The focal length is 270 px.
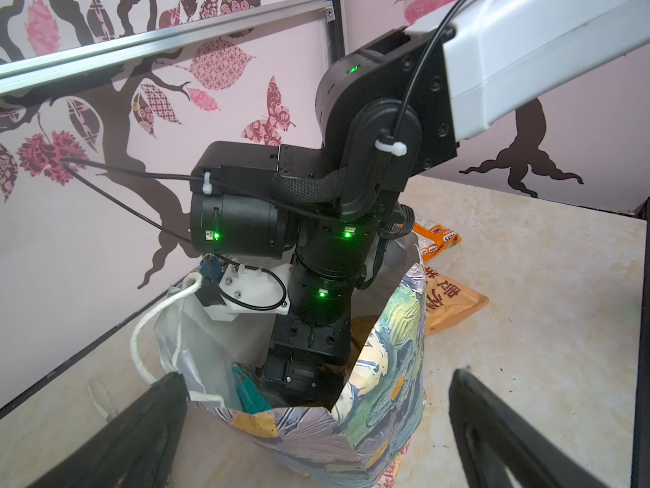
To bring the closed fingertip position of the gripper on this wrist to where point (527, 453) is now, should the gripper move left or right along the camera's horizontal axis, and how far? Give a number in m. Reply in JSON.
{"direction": "right", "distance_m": 0.050}

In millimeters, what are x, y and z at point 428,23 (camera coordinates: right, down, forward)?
(58, -117, 152)

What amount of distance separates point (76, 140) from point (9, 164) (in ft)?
0.300

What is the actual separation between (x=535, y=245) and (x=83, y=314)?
2.878ft

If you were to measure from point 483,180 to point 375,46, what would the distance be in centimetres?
69.7

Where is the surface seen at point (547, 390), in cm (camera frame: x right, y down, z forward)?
(27.2, 16.7, 35.3)

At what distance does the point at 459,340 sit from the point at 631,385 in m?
0.180

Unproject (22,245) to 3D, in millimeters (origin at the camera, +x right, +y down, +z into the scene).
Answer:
(-504, 2, 432)

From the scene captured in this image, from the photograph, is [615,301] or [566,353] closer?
[566,353]

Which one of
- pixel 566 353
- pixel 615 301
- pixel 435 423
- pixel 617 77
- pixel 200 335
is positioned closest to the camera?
pixel 200 335

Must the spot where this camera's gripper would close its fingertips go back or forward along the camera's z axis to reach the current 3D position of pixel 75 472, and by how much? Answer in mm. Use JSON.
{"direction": "back", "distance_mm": 41}

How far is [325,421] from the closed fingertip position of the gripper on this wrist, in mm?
66

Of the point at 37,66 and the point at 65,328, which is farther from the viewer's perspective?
the point at 65,328

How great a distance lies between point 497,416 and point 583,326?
0.460 meters

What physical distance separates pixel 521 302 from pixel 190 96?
28.20 inches

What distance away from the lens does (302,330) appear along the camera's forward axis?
23.4 centimetres

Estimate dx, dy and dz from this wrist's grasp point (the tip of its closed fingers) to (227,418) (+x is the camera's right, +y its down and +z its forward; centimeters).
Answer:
(-5.3, 4.9, 6.6)

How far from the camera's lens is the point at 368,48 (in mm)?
166

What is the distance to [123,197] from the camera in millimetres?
521

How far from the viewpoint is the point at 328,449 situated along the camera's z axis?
0.576 feet

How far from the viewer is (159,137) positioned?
0.537m

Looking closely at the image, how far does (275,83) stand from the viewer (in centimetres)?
70.3

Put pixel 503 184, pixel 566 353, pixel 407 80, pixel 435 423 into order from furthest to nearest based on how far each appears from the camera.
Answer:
pixel 503 184
pixel 566 353
pixel 435 423
pixel 407 80

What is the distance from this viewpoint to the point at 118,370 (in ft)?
1.546

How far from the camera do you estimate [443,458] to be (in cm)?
32.2

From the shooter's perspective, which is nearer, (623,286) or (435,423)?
(435,423)

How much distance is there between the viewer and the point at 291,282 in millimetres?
233
